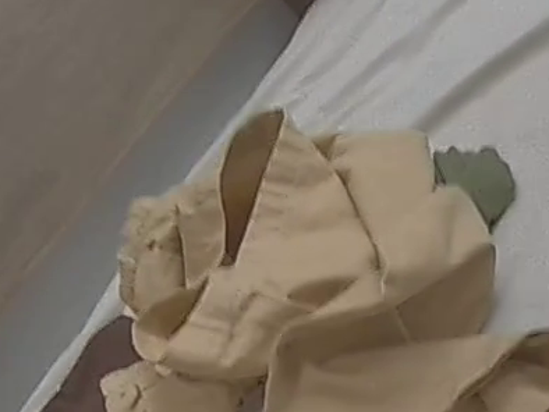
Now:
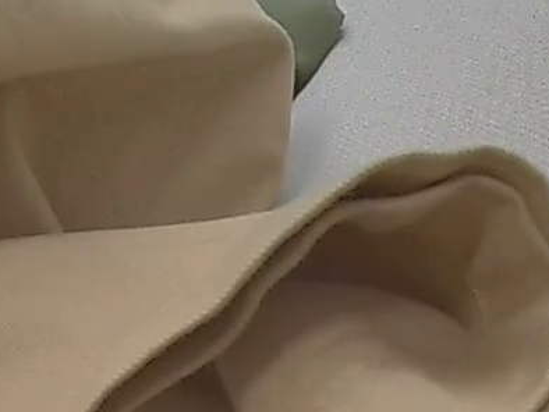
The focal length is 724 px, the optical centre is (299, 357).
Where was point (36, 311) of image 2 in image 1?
[428, 387]
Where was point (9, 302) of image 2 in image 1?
[418, 384]
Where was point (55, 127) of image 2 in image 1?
[414, 306]
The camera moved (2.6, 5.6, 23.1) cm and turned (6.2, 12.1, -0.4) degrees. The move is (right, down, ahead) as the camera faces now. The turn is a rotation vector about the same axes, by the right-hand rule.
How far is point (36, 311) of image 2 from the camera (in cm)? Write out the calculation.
Match in image 1: (428, 387)
Lens distortion: too large to triangulate
Depth by eye ≈ 10.0 cm
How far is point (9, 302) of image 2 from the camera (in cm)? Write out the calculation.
Match in image 1: (418, 384)
Lens distortion: too large to triangulate
Depth by eye ≈ 10.0 cm
